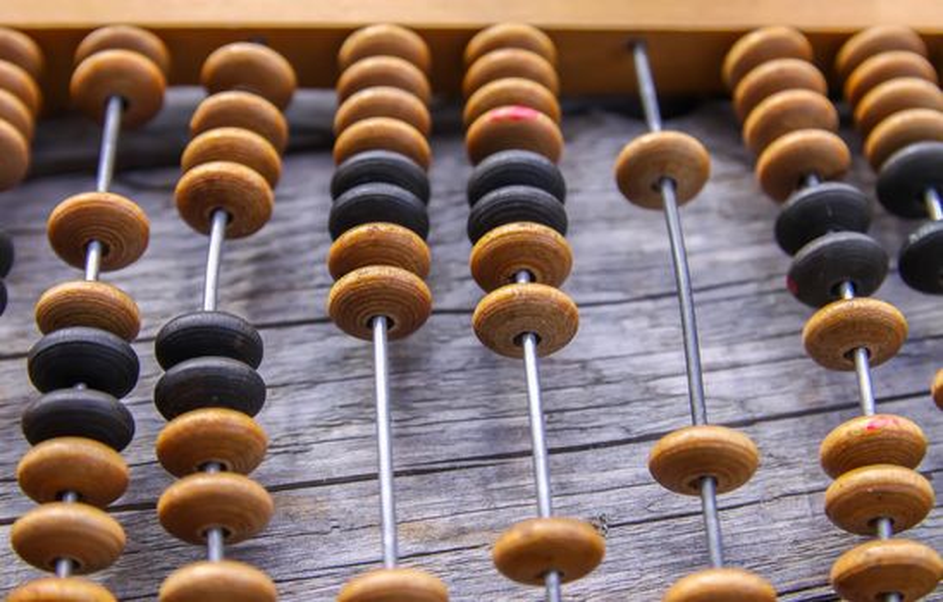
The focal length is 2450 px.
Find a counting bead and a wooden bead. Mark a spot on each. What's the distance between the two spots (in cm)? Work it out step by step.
Counting bead: at (548, 549), depth: about 55.6 cm
Wooden bead: at (67, 537), depth: about 55.4 cm
Difference across the image: about 10.9 cm
Depth difference = 55.6 - 55.4 = 0.2 cm
Distance = sqrt(difference across the image^2 + depth difference^2) = sqrt(10.9^2 + 0.2^2) = 10.9 cm
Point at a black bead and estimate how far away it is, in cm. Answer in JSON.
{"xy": [78, 418], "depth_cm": 58.1}
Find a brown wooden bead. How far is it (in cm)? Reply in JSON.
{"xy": [214, 508], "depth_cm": 56.5}
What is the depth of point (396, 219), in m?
0.643
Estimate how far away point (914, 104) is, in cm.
69.9
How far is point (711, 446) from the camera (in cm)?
57.8
